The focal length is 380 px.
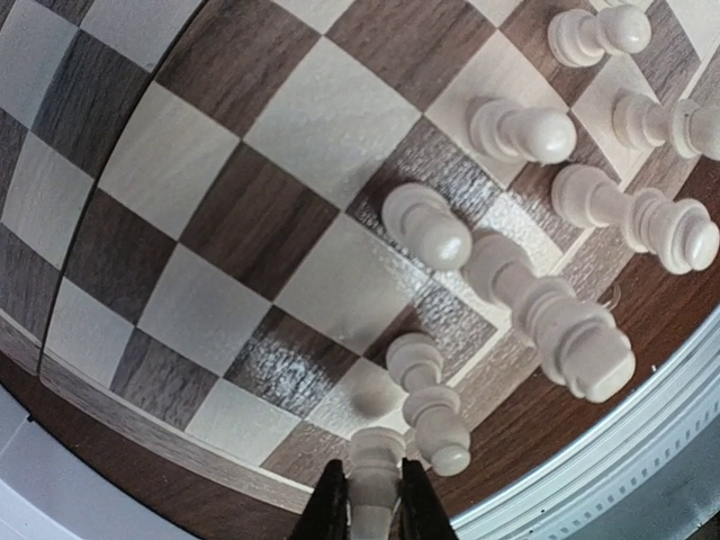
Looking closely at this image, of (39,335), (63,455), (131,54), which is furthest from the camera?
(63,455)

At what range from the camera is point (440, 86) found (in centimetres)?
8.1

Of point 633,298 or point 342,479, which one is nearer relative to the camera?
point 342,479

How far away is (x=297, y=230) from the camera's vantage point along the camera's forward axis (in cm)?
9.1

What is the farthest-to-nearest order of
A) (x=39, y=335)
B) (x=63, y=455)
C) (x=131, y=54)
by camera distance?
(x=63, y=455)
(x=39, y=335)
(x=131, y=54)

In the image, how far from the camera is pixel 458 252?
0.070 meters

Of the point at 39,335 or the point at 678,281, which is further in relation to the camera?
the point at 678,281

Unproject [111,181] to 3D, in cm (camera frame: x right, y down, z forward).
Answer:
(-6.5, -2.5, 7.9)

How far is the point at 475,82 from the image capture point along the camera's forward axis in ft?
0.267

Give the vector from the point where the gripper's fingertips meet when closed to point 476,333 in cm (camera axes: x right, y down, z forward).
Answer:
(3.1, -3.7, 1.7)

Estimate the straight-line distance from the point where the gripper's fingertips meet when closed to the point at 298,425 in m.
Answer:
0.034

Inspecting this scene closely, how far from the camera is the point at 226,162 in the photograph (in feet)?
0.269

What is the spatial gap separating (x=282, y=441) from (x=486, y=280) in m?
0.084

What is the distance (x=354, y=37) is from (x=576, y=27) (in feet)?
0.178

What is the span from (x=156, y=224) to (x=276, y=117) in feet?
0.132

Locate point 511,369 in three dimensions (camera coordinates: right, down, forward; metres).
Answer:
(0.047, 0.030, 0.119)

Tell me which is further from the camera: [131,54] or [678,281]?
[678,281]

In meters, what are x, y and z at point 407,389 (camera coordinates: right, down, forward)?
(0.010, 0.029, 0.096)

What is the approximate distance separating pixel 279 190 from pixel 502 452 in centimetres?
16.5

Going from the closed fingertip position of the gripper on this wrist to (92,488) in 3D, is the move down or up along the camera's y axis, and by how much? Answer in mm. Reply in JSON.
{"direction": "down", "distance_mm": 56}

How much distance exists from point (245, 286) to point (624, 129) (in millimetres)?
115

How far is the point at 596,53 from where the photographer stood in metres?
0.069

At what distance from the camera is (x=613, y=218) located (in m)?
0.075

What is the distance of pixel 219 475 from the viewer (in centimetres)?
12.2

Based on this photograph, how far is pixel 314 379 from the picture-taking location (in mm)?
109

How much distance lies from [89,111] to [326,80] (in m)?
0.061

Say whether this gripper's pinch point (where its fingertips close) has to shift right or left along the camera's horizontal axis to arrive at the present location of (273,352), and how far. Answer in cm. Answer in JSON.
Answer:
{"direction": "left", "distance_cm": 2.8}
